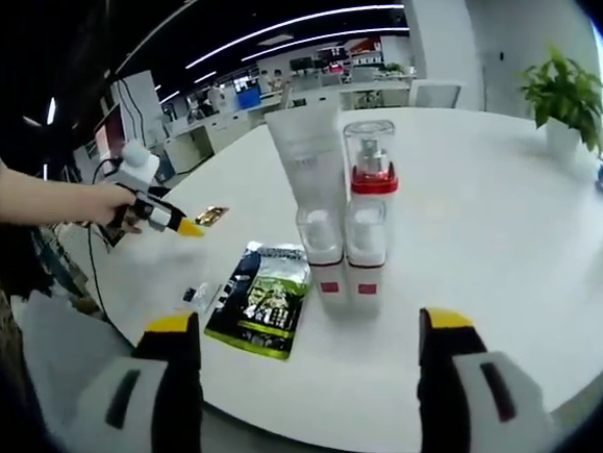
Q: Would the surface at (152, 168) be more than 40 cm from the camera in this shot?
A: no
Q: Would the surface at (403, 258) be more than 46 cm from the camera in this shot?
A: no
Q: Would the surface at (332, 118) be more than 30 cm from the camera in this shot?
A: no
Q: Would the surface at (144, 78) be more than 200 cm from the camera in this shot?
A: yes
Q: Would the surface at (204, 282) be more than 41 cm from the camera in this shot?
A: no
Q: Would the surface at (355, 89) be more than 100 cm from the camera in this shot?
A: yes
